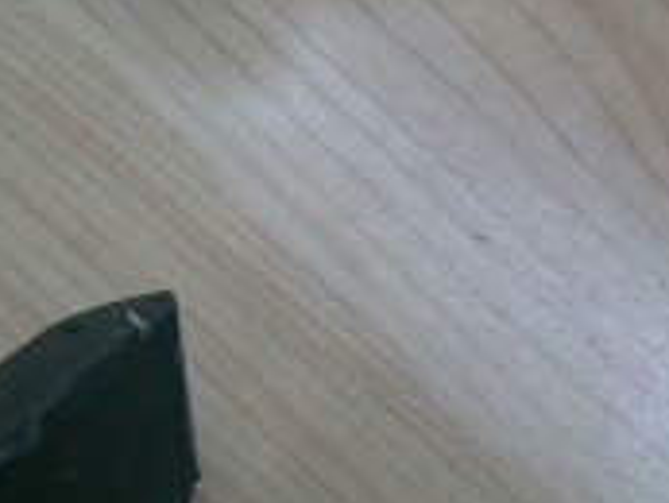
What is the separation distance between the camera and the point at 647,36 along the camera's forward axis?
0.127m

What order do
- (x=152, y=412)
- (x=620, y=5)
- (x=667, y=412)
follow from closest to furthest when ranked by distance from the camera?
(x=152, y=412)
(x=667, y=412)
(x=620, y=5)

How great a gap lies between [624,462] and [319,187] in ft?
0.192

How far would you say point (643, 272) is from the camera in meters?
0.113

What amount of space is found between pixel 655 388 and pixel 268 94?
0.240ft

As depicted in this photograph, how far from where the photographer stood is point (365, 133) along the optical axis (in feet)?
0.425

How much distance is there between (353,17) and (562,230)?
0.049 metres

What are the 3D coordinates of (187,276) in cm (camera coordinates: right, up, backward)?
(-2.0, -0.4, -12.6)

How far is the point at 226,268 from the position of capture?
0.125m

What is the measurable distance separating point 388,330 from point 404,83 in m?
0.040

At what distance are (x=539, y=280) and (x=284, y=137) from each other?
4.5 cm

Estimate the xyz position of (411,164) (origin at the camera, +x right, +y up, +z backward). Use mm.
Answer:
(12, 13, -126)

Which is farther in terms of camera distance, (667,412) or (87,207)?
(87,207)

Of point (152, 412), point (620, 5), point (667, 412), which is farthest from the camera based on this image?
point (620, 5)

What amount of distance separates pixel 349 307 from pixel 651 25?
0.066 meters

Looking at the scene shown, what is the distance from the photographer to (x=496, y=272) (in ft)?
0.384

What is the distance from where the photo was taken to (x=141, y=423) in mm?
81

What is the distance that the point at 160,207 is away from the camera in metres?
0.131

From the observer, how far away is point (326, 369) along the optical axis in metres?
0.117

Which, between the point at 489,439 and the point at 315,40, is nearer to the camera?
the point at 489,439

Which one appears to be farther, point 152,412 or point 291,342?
point 291,342

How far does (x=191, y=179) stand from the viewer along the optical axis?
132mm

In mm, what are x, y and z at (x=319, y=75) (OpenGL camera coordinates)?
(-2, 27, -135)
